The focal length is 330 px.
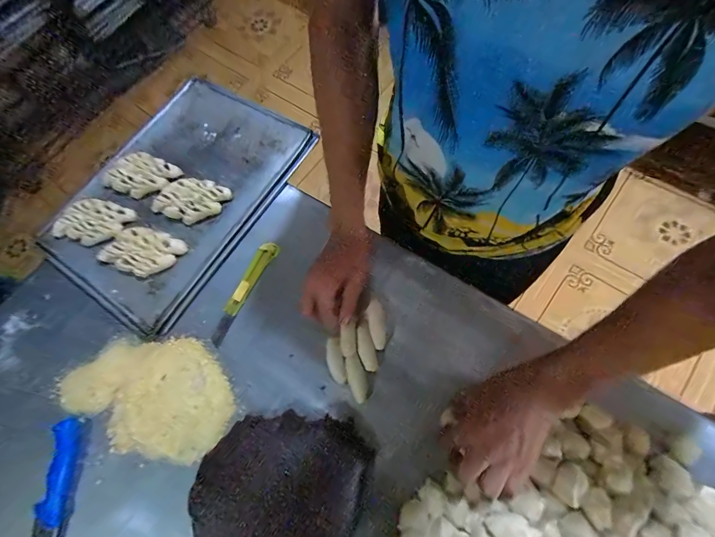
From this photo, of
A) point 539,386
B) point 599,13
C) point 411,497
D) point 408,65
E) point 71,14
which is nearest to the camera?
point 599,13

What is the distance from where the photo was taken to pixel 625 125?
0.822 feet

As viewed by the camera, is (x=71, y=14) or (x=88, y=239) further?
(x=71, y=14)

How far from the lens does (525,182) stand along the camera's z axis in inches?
14.09

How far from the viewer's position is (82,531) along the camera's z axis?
455mm

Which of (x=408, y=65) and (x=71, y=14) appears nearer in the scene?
(x=408, y=65)

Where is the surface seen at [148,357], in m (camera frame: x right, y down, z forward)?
(-0.328, 0.140, 0.514)

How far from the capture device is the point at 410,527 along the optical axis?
16.10 inches

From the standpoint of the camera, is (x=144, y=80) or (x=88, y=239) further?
(x=144, y=80)

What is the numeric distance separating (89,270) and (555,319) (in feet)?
4.646

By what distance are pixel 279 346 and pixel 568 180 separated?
442 mm

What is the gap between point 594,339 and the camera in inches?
13.13

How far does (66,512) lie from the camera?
46.1 cm

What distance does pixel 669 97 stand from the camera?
216 millimetres

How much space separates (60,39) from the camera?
1.307 metres

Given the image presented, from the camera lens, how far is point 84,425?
0.484m

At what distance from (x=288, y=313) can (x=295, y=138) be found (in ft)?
1.063

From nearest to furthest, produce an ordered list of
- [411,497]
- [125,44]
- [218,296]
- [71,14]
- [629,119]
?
[629,119]
[411,497]
[218,296]
[71,14]
[125,44]

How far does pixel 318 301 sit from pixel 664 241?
144.8 cm

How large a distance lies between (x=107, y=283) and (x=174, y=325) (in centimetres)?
14.0

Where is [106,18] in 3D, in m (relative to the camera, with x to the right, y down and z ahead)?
(-1.059, -1.055, 1.382)

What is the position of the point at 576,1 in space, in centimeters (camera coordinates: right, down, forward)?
(13.1, -16.0, 19.6)

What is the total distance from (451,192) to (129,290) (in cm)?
54.0
